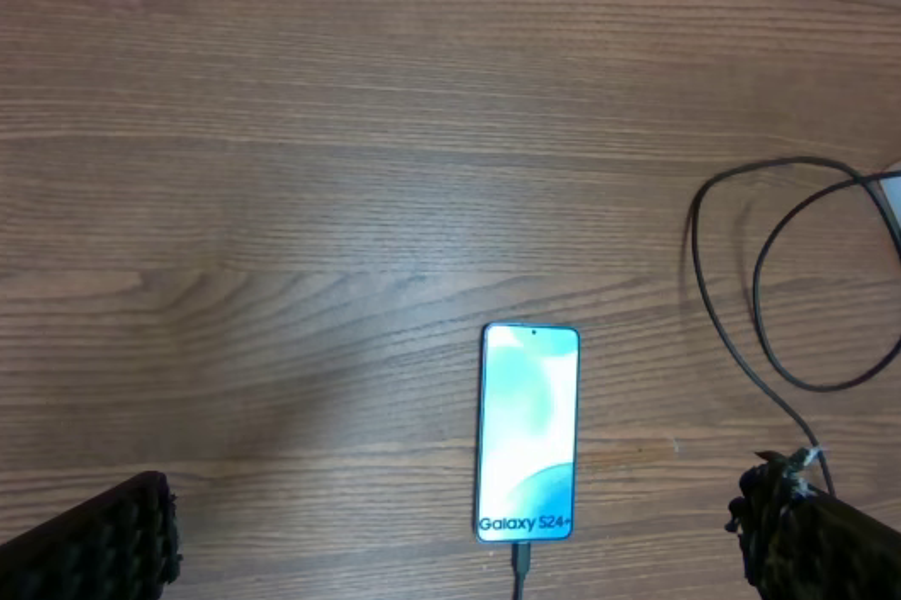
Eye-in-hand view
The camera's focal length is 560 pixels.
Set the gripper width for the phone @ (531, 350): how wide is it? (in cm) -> 7.3
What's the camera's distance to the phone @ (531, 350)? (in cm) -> 40.7
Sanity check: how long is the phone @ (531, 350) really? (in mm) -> 157
